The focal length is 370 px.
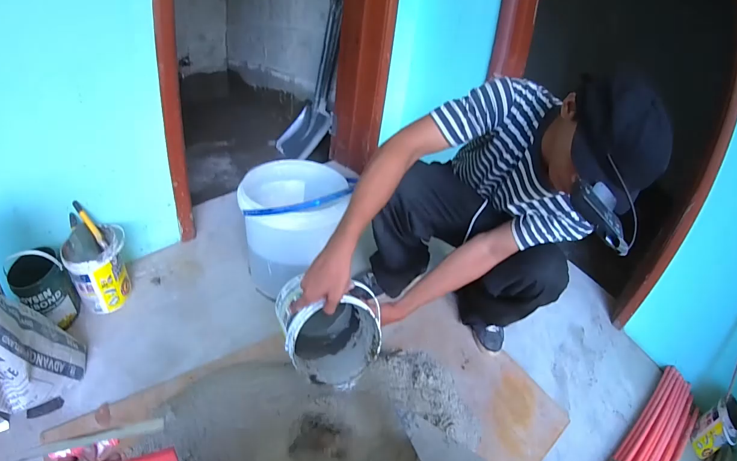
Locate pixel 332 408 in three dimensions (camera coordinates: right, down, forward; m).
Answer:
(-0.067, 0.378, 0.721)

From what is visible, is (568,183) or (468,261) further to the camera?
(468,261)

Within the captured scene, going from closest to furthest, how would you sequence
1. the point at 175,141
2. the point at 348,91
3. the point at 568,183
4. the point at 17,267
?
the point at 568,183 → the point at 17,267 → the point at 175,141 → the point at 348,91

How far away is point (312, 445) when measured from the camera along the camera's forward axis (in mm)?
672

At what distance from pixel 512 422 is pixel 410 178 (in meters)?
0.65

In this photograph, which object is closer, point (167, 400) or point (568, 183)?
point (568, 183)

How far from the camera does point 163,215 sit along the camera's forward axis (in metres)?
1.03

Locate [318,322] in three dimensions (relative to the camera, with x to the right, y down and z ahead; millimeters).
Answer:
(-113, 212, 829)

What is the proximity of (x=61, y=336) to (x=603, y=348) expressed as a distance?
1654 millimetres

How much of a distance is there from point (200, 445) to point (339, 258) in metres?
0.46

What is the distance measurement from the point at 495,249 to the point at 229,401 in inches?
25.35

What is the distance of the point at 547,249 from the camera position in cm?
70.0

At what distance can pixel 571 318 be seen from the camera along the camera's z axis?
1.15m

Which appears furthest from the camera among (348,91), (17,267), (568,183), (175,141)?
(348,91)

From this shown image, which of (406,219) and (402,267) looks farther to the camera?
(402,267)

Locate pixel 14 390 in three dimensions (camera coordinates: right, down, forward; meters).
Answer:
(-0.748, 0.321, 0.456)

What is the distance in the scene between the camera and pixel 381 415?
2.452 feet

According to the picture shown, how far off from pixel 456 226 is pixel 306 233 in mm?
358

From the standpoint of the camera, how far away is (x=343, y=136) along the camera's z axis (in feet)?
5.31

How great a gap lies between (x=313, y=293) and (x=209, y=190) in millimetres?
1065

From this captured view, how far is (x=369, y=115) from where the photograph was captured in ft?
4.87

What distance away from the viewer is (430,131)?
2.162 ft

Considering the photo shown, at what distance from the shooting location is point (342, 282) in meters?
0.58
